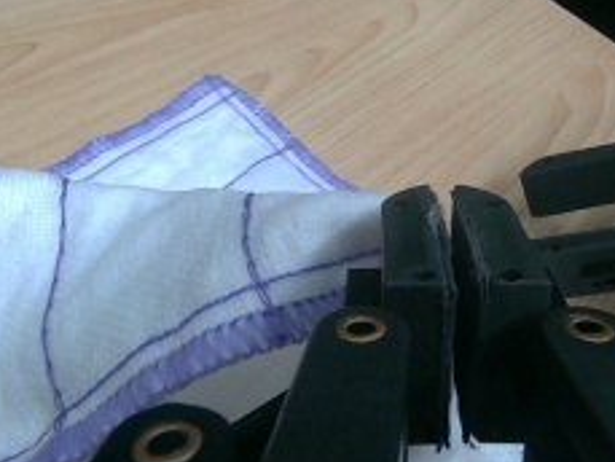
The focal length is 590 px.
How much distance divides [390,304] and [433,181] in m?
0.178

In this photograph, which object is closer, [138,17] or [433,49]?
[138,17]

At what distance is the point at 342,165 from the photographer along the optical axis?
24.1 centimetres

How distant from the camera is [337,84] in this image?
27.1 centimetres

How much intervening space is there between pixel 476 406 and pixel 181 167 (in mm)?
167

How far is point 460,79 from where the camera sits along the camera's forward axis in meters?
0.294

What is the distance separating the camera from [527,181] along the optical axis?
213 millimetres

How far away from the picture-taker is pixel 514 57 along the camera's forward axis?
1.041ft

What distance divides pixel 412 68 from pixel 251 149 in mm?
108

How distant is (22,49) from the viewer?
0.804 feet

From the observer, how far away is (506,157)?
265mm

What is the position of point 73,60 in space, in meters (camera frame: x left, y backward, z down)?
(0.093, -0.247, -0.069)

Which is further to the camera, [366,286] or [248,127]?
[248,127]

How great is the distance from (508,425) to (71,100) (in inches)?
8.29

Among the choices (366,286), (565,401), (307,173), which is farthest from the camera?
(307,173)

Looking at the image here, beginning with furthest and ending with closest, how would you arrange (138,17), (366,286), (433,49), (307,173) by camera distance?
(433,49)
(138,17)
(307,173)
(366,286)

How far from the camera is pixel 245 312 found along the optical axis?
0.113 m

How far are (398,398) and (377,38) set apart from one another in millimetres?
269

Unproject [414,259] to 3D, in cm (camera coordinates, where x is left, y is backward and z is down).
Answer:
(-1.5, -8.1, 0.4)

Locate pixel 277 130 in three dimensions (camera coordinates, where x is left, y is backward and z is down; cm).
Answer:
(1.1, -24.5, -4.2)

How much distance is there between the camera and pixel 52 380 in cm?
15.5

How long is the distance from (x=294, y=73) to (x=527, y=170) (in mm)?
116
